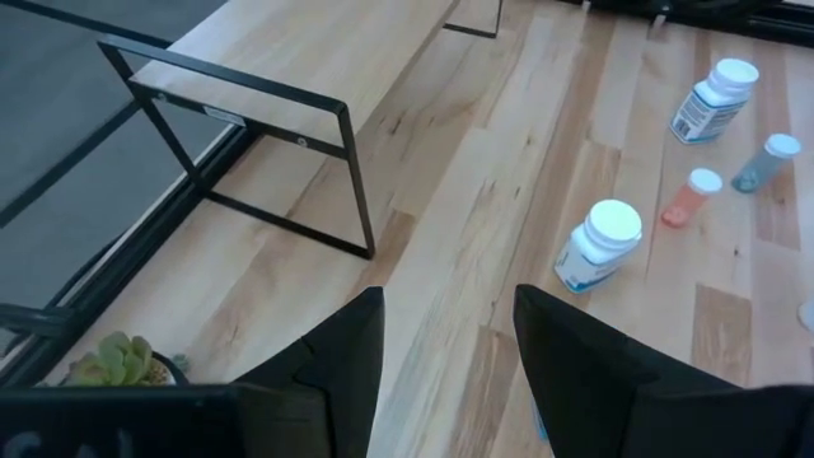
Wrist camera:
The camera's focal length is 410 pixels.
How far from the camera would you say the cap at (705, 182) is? 36.4 cm
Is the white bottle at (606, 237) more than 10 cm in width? No
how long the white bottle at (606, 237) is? 8.9 cm
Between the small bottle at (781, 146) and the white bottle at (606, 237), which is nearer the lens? The white bottle
